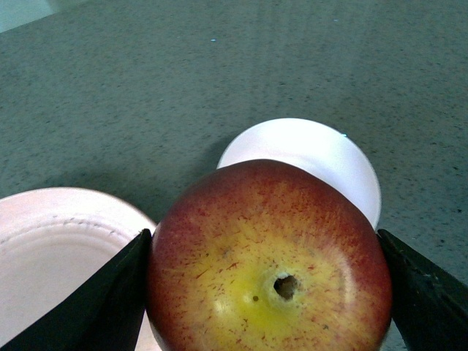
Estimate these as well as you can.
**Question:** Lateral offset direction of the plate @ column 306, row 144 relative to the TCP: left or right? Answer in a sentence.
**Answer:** From the hand's current position, the plate @ column 306, row 144 is to the right.

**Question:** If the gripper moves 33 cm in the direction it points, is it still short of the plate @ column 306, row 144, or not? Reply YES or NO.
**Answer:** NO

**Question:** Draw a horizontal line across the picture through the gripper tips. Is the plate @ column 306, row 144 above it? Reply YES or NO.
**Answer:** YES.

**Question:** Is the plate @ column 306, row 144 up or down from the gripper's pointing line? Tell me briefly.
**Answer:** It's down.

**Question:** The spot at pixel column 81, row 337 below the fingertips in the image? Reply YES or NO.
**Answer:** YES.

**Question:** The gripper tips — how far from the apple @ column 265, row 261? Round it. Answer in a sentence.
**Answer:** Measured at the fingertips, my distance to the apple @ column 265, row 261 is 3 cm.

